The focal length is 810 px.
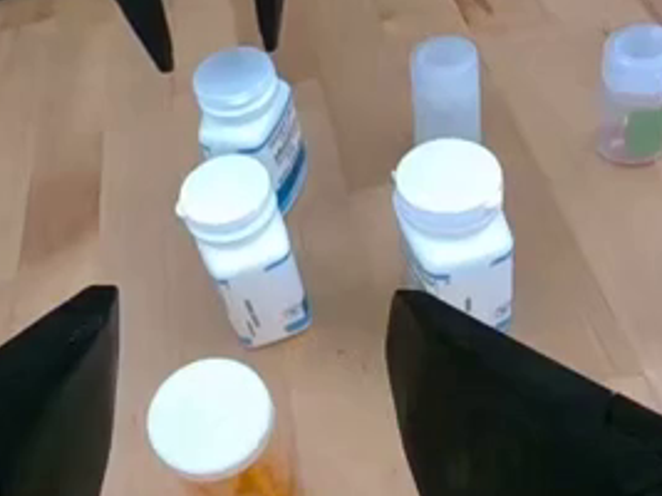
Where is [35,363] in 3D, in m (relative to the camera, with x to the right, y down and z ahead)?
(-0.029, 0.012, 0.077)

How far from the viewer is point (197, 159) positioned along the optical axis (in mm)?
472

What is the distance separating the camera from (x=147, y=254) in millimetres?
430

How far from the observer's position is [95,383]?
0.279 feet

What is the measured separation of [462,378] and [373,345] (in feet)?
0.949

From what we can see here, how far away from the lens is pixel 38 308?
41.6 centimetres

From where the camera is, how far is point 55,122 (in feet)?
1.699

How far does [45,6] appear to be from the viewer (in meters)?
0.618

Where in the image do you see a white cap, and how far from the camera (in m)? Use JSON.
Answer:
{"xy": [216, 442], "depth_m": 0.282}

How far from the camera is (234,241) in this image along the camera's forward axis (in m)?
0.328

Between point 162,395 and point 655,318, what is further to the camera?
point 655,318

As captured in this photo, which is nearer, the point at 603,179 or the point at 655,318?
the point at 655,318

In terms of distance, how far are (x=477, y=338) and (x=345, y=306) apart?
0.982ft

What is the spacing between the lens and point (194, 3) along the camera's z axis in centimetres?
58.1

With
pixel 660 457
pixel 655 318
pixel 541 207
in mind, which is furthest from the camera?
pixel 541 207

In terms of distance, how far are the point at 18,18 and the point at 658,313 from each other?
506mm

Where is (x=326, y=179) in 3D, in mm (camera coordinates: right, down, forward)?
(-4, -38, 446)

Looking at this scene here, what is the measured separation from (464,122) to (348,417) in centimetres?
16.3
